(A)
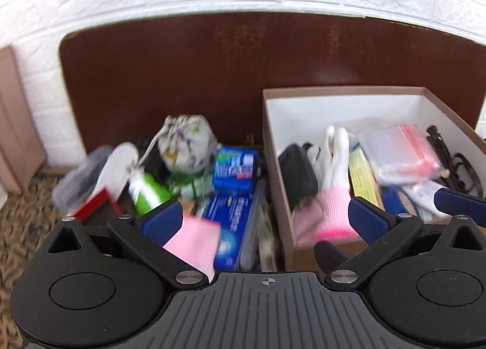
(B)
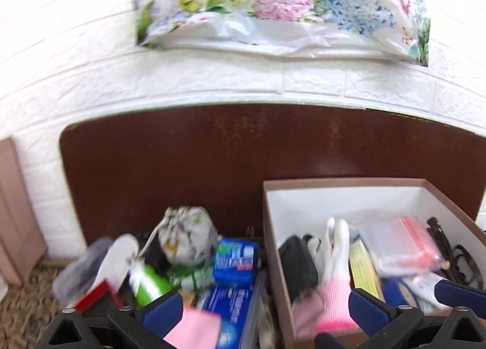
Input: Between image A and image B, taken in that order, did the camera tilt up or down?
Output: up
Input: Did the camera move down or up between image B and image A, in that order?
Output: down
